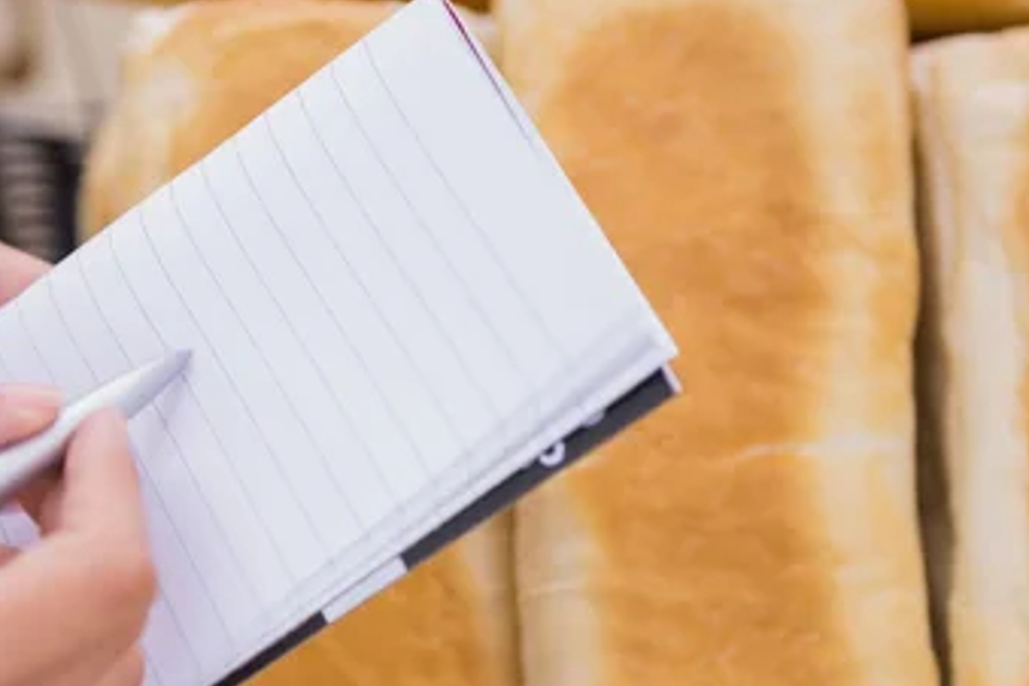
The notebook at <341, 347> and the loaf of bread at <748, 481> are 0.219m apart.
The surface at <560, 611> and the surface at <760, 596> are 0.059m apart.
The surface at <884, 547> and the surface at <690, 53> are 0.166m apart.
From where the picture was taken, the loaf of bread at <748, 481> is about 0.739m away.
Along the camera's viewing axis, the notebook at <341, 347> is 0.559m out.
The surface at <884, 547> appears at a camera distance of 0.739m.
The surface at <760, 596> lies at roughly 0.733m from the camera.
